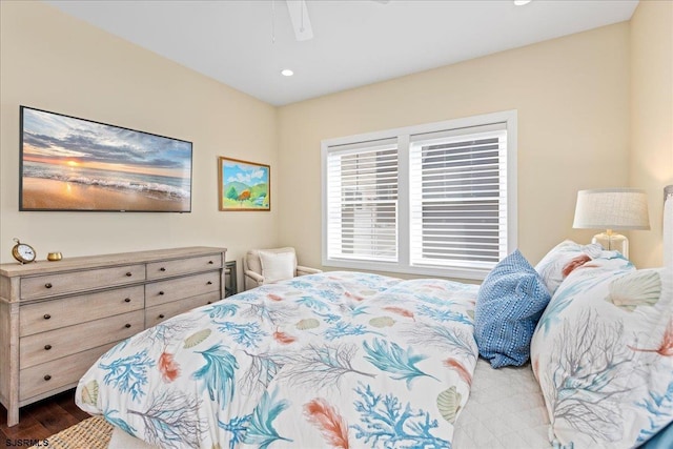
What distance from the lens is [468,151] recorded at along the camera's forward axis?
3.33 metres

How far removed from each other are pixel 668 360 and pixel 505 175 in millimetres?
2725

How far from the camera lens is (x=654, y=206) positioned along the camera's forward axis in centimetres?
214

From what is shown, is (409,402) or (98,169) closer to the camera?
(409,402)

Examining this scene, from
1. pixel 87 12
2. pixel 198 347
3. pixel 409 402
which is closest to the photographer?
pixel 409 402

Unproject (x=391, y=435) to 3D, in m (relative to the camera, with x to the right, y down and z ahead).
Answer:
(0.15, 0.58, 0.87)

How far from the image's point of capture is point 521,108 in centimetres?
301

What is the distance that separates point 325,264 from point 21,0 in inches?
141

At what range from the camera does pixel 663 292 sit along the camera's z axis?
775 millimetres

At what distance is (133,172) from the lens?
2.89 metres

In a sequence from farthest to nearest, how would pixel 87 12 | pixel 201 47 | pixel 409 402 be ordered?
pixel 201 47 > pixel 87 12 > pixel 409 402

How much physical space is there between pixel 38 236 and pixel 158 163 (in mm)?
1100

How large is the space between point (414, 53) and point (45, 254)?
3608 millimetres

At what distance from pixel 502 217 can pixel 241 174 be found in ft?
9.99

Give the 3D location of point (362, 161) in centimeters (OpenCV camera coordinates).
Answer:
(33, -80, 400)

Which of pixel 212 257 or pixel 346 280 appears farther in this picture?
pixel 212 257

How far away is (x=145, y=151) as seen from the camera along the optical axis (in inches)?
117

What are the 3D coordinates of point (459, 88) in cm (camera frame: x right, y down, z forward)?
(128, -141, 329)

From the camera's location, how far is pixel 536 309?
1.17m

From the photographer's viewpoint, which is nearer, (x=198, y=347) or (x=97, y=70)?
(x=198, y=347)

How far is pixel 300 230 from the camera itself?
440 cm

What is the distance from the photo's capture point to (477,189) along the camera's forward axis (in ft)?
10.8

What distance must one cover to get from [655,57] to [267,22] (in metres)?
2.80
